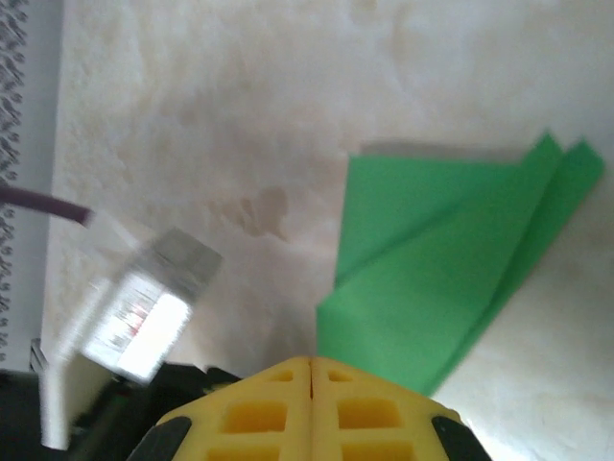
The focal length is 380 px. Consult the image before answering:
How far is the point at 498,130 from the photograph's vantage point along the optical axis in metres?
0.121

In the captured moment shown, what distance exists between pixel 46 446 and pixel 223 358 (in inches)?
4.23

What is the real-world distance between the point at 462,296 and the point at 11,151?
684 mm

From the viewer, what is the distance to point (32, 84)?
569 mm

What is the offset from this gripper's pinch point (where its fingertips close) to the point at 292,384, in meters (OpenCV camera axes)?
(-0.004, -0.005, -0.018)

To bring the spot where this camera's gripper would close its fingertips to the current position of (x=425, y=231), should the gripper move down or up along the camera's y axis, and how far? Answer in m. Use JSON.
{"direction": "up", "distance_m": 0.036}

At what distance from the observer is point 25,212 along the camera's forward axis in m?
0.589

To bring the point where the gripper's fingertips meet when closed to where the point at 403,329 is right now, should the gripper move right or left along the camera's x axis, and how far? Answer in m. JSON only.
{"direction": "right", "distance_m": 0.034}

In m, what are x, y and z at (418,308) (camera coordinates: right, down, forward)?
(0.039, 0.026, 0.133)

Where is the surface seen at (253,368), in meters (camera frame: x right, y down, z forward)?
(-0.029, 0.073, 0.207)

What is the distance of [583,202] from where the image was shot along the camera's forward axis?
104 millimetres

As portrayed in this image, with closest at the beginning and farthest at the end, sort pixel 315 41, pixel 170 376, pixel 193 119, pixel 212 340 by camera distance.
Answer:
pixel 170 376 → pixel 315 41 → pixel 212 340 → pixel 193 119

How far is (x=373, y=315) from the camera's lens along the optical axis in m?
0.146

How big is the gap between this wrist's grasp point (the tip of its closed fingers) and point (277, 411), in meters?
0.024

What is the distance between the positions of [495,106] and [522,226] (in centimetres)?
4.0

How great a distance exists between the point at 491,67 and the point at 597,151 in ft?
0.138

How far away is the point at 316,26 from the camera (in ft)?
0.590

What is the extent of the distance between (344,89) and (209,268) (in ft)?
0.320

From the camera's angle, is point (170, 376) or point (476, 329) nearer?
point (476, 329)

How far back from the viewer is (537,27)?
0.113m

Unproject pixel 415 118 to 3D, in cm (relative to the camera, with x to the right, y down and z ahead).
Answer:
(4.1, -4.4, 14.2)

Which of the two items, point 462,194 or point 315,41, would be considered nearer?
point 462,194

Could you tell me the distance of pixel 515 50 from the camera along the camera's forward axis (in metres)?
0.118

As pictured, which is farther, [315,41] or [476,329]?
[315,41]

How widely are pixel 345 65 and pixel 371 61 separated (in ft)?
0.046

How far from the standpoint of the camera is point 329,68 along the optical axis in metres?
0.173

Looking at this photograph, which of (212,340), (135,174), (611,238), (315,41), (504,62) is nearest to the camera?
(611,238)
